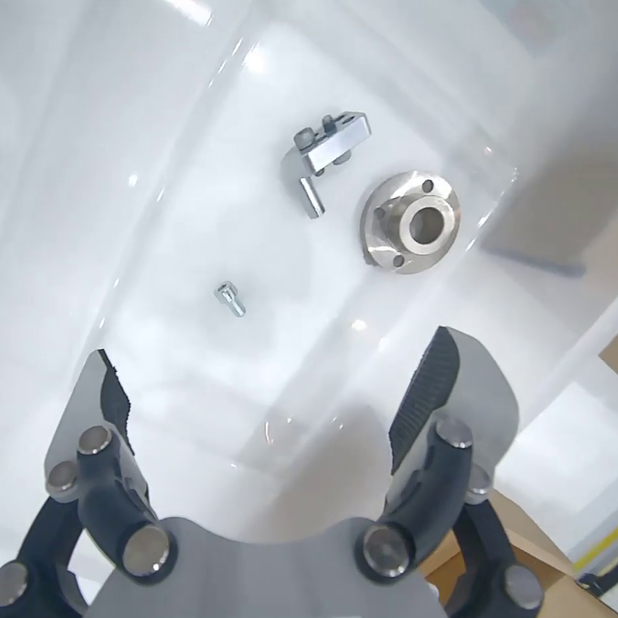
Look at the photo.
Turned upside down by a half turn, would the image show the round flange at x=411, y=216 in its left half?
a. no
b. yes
b.
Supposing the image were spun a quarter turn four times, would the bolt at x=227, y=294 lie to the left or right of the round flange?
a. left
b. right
a.
